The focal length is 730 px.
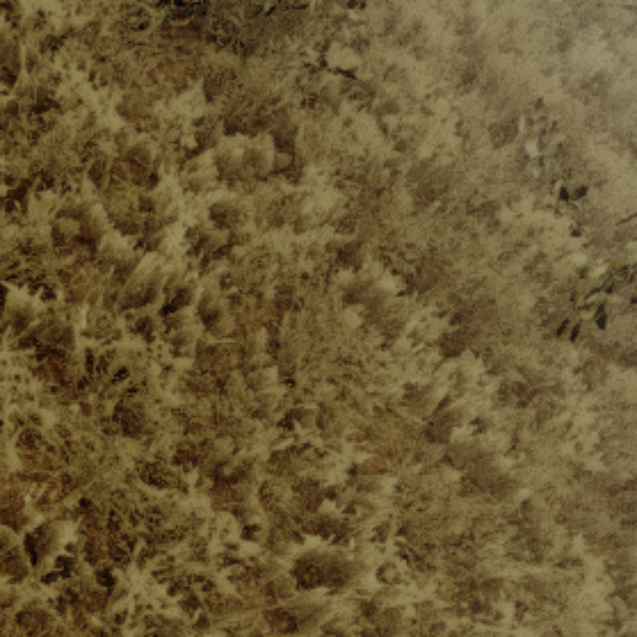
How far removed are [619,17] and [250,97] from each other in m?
5.32

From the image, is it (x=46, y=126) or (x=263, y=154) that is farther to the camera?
(x=263, y=154)

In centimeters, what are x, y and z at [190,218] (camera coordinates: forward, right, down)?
(403, -73, -56)

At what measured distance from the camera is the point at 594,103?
290 inches

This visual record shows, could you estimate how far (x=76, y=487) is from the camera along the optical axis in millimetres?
3340

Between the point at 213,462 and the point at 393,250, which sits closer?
the point at 213,462

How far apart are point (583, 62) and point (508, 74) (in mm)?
1394

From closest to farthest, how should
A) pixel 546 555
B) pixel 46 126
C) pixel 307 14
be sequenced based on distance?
pixel 46 126, pixel 546 555, pixel 307 14

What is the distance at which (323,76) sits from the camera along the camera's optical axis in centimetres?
527

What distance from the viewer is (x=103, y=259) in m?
4.00

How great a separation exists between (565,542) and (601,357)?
6.12 feet

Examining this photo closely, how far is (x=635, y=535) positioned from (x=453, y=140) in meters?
2.83

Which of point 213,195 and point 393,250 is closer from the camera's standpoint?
point 213,195

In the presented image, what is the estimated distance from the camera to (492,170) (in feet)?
18.2

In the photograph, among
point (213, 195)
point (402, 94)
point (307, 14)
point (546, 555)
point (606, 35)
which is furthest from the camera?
point (606, 35)

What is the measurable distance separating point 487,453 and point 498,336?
0.74 metres

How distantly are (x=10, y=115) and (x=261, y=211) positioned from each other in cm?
169

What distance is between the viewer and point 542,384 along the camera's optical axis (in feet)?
17.6

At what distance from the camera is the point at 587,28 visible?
7985 millimetres

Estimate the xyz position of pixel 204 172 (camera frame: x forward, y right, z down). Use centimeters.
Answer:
(436, -70, -87)

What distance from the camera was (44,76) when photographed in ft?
13.3

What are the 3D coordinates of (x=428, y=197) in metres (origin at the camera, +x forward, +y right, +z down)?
(5.90, 0.76, -0.90)

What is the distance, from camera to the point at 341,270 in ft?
15.7
